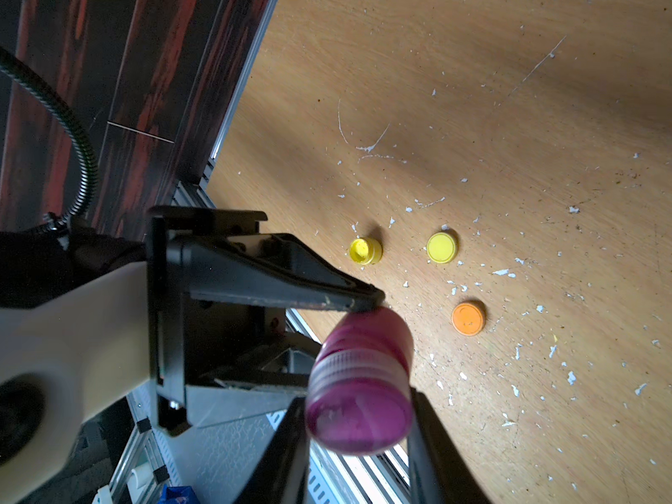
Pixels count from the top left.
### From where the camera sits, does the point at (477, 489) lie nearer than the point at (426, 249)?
yes

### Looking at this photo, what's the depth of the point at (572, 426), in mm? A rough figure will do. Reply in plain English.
Estimated at 247 millimeters.

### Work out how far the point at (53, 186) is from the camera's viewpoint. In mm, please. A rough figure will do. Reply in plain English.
Depth: 544 millimeters.

